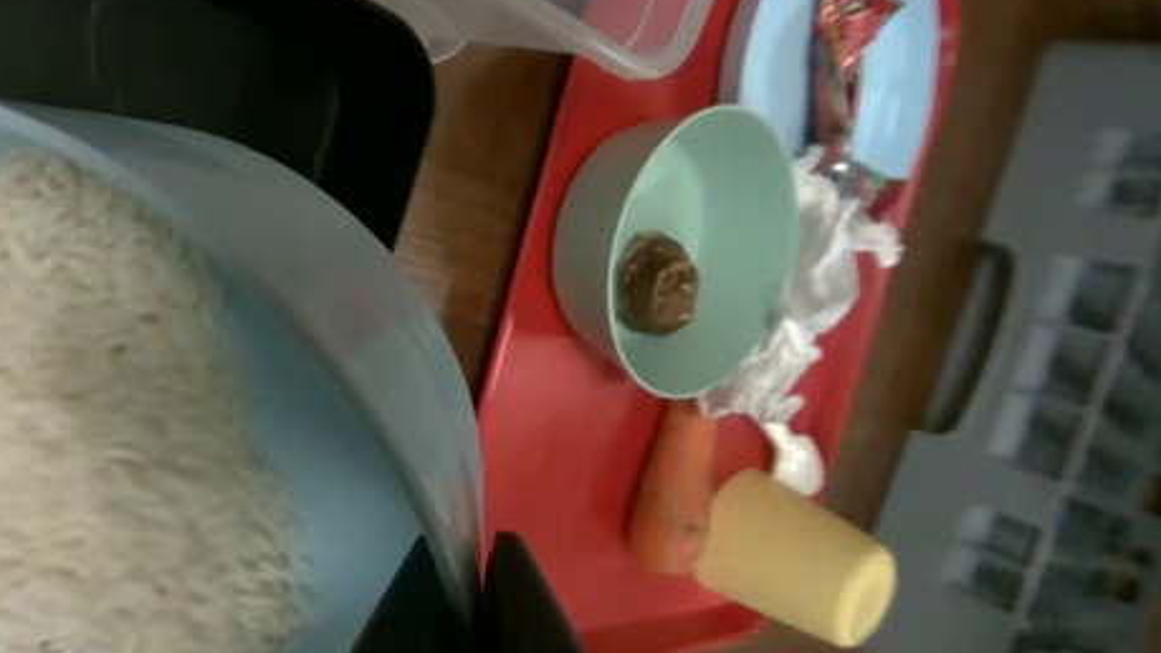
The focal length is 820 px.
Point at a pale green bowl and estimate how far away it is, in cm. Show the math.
Position in the image: (686, 178)
Opposite edges: (593, 346), (773, 130)
Size in pixels = √((773 - 593)² + (346 - 130)²) = 281 px
Actual size ≈ 11.8 cm
Depth = focal length × actual size / size in pixels = 820 × 11.8 / 281 = 34.4 cm
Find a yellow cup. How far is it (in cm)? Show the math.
Position in the image: (792, 560)
Opposite edges: (769, 615), (824, 507)
Size in pixels = √((824 - 769)² + (615 - 507)²) = 121 px
Actual size ≈ 6.4 cm
Depth = focal length × actual size / size in pixels = 820 × 6.4 / 121 = 43.4 cm
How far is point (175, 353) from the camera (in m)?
0.114
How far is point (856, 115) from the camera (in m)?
0.425
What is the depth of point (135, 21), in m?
0.223
